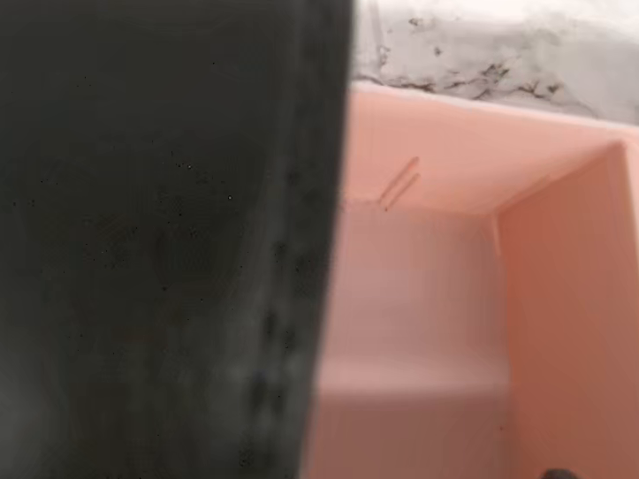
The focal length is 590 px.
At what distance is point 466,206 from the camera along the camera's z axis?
8.12 inches

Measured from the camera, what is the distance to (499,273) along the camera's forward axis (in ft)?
0.690

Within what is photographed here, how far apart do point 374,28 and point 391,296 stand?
99 mm

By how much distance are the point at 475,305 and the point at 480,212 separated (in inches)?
1.13

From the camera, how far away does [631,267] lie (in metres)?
0.163

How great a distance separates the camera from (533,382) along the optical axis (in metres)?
0.195

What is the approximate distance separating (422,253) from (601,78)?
4.18 inches

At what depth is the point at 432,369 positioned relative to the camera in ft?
0.647

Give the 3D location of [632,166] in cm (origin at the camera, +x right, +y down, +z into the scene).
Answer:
(7.6, -1.8, 16.3)

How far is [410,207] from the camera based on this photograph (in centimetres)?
20.7

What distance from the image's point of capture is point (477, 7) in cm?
24.5

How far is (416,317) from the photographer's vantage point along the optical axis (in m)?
0.200

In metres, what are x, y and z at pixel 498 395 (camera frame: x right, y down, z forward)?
(0.052, 0.043, 0.201)

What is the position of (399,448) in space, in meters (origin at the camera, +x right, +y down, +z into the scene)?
(0.021, 0.056, 0.189)

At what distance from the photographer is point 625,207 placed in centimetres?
16.4
